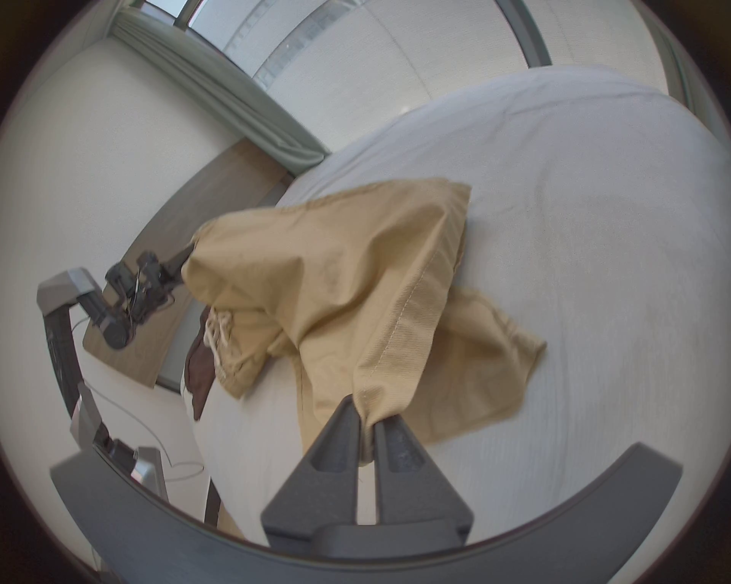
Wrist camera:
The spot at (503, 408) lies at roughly 92 mm from the camera.
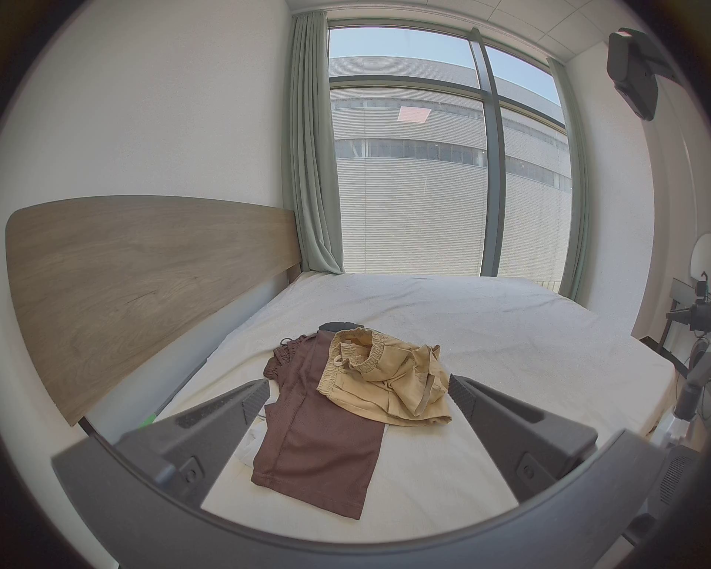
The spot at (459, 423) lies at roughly 314 mm from the camera.
